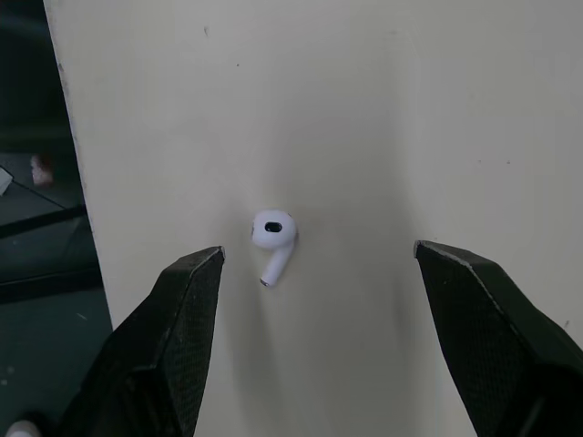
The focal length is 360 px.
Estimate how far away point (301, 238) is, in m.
0.140
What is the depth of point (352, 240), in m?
0.143
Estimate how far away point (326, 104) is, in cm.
13.6
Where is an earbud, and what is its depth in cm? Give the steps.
Location: (274, 232)
Opposite edges: (266, 286), (277, 210)
Size in the image = √((277 − 266)² + (286 − 210)²) = 77 px
Actual size ≈ 3.0 cm
Depth = focal length × actual size / size in the image = 360 × 3.0 / 77 = 14.0 cm
